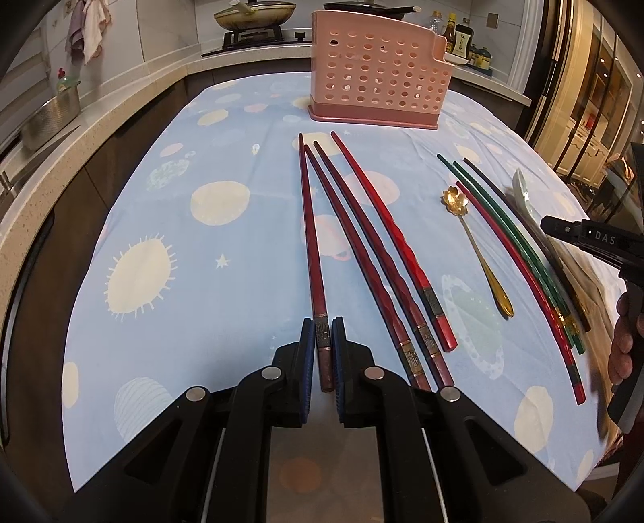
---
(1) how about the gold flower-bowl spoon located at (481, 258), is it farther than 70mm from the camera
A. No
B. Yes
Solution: B.
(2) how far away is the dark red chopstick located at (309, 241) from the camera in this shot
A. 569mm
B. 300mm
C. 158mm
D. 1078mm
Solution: C.
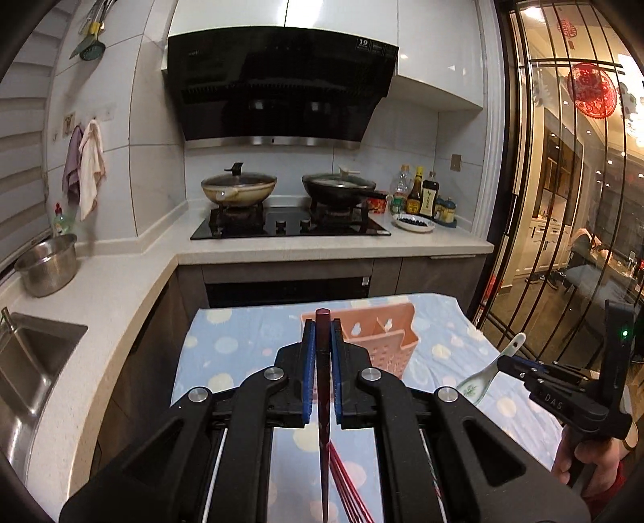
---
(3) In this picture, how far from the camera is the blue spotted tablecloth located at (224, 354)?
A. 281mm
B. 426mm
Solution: B.
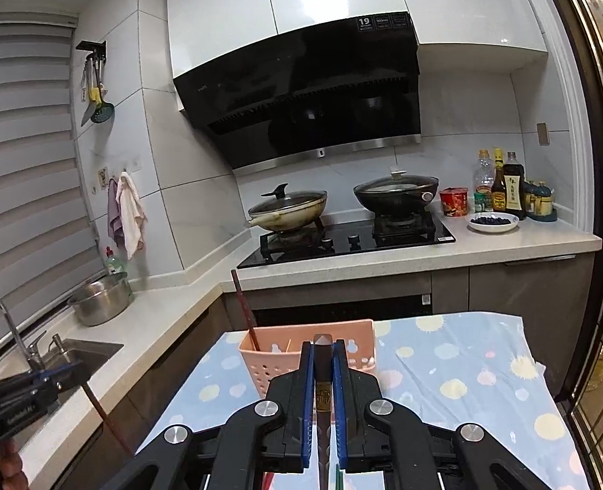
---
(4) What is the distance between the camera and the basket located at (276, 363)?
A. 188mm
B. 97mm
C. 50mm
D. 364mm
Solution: D.
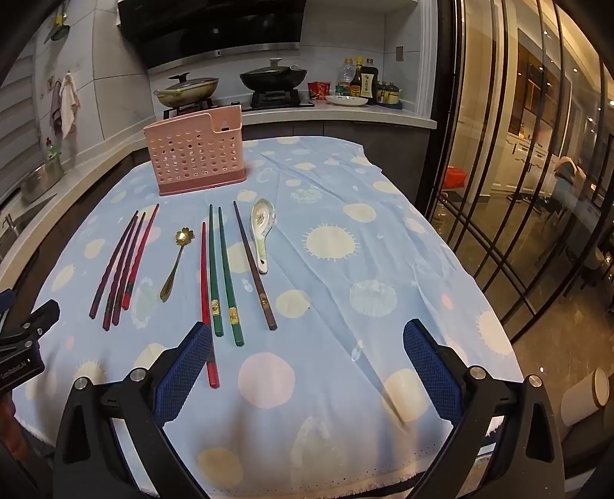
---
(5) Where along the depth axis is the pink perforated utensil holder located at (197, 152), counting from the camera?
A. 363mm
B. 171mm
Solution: A.
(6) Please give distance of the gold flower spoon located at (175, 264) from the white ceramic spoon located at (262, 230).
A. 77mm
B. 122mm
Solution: B.
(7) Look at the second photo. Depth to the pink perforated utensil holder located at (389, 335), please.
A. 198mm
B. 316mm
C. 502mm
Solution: B.
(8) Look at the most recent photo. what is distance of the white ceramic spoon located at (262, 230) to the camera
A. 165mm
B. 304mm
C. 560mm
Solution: B.
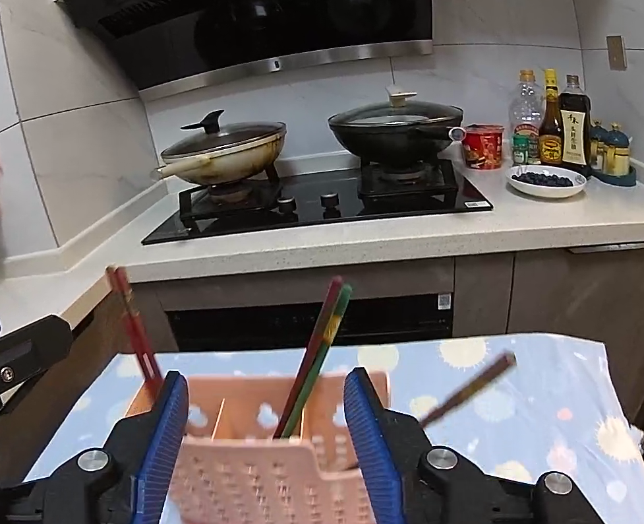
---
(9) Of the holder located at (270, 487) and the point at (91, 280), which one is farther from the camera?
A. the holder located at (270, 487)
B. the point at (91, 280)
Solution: B.
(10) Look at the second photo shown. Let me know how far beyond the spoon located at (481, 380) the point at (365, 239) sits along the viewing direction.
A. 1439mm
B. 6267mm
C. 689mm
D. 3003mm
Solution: C.
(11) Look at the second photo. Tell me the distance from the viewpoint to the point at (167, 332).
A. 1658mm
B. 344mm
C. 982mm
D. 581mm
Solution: D.
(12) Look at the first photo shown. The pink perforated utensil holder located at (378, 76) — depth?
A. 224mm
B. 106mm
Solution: A.
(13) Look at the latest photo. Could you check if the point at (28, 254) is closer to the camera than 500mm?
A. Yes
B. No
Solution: B.
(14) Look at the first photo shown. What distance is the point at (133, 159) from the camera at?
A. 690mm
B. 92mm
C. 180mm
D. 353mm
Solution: D.
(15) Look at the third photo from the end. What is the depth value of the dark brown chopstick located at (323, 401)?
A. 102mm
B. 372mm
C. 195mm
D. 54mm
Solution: A.
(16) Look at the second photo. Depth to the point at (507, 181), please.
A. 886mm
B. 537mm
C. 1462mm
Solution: A.
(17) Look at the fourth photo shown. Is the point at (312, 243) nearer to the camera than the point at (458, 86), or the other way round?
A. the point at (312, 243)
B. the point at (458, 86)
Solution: A.
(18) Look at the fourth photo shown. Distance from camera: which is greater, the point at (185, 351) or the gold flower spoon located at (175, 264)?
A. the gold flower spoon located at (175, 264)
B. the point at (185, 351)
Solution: A.
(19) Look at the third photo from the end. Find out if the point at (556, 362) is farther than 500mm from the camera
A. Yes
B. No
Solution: A.
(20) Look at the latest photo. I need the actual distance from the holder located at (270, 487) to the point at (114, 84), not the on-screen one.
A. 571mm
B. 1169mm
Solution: B.
